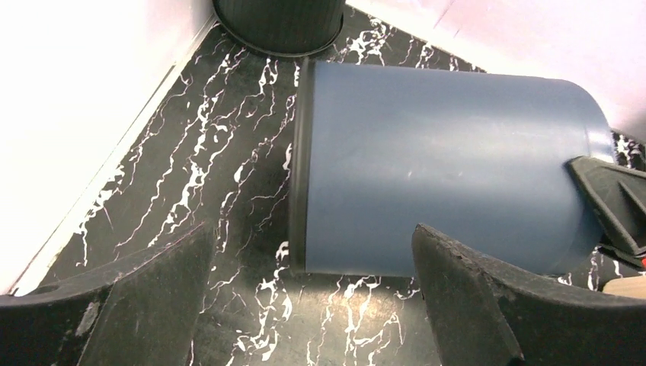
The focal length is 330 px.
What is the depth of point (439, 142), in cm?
26.1
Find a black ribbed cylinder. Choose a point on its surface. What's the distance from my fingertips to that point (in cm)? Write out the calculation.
Where the fingertips would meet: at (312, 228), depth ≈ 14.9 cm
Black ribbed cylinder: at (288, 28), depth ≈ 51.2 cm
Forward = object depth - fingertip depth = 51.2 - 14.9 = 36.3 cm
Right of the fingertips ≈ -4.3 cm
Down from the fingertips ≈ -26.5 cm
Straight-line distance = sqrt(forward^2 + right^2 + down^2) = sqrt(36.3^2 + (-4.3)^2 + (-26.5)^2) = 45.1 cm
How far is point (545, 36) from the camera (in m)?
0.610
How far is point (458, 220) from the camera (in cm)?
26.2
